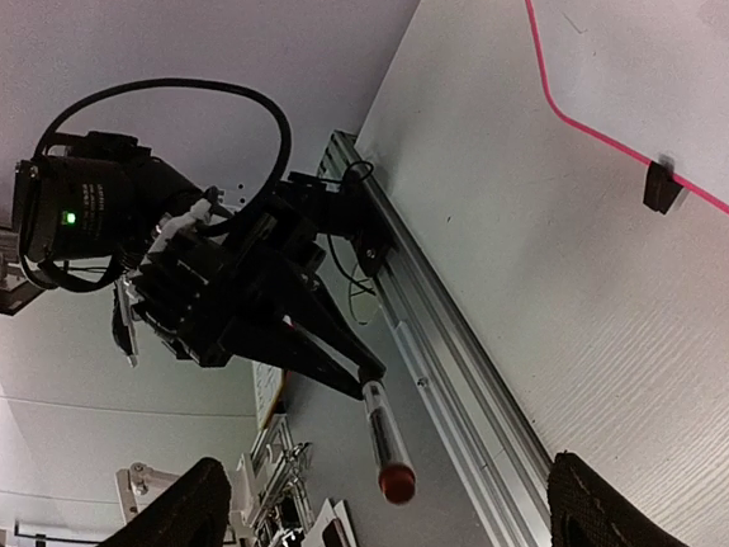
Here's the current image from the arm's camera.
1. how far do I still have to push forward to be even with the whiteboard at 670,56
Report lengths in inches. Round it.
6 in.
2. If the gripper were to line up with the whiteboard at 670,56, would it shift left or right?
Right.
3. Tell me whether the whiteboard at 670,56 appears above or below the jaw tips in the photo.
Above.
